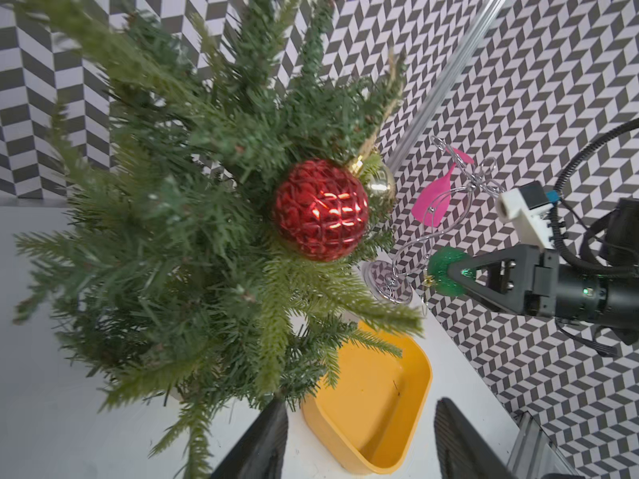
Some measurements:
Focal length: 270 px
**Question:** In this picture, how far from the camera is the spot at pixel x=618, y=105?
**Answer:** 47 centimetres

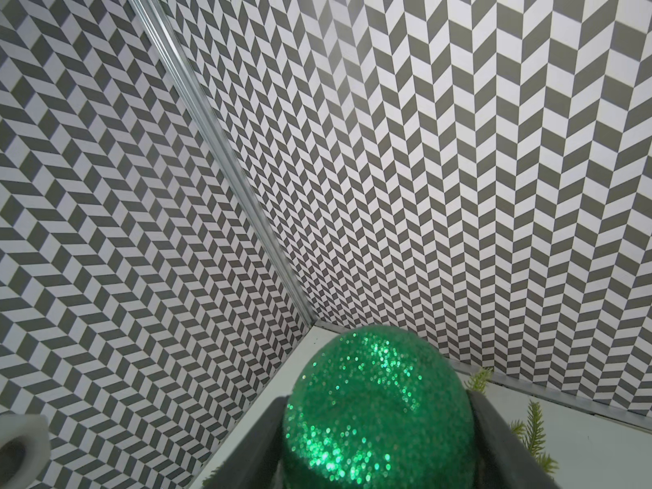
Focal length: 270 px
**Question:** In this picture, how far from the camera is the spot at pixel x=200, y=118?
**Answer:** 60 centimetres

